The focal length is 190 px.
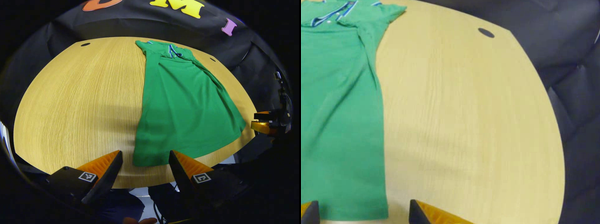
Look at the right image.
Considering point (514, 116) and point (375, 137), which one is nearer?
point (375, 137)

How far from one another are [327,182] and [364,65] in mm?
195

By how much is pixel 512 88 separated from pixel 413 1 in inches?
18.60

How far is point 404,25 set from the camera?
15.43 inches

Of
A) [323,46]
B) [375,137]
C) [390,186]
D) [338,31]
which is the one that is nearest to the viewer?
[390,186]

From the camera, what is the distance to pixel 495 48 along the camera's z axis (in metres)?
0.480

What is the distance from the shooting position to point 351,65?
0.245 metres

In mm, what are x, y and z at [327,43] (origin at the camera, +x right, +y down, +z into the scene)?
(-199, -145, 261)

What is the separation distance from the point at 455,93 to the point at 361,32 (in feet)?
0.711

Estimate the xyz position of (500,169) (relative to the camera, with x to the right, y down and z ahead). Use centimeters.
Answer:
(7.4, 8.2, 24.1)

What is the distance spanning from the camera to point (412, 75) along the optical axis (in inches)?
11.12

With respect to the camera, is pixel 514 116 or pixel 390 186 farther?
pixel 514 116

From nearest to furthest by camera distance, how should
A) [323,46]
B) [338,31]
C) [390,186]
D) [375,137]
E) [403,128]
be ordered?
[390,186] < [375,137] < [403,128] < [323,46] < [338,31]

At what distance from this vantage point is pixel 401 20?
41.0 centimetres

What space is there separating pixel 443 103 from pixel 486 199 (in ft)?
0.513

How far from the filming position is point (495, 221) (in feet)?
0.643

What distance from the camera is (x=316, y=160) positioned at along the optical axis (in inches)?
5.89

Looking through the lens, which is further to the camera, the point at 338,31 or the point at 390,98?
the point at 338,31

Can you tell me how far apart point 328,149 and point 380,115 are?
7.8cm

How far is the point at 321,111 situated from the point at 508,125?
0.272 meters

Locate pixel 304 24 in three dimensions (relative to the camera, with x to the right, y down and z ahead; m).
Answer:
(-0.275, -0.225, 0.270)

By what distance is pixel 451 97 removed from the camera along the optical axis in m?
0.283

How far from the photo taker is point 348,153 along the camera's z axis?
17.0cm
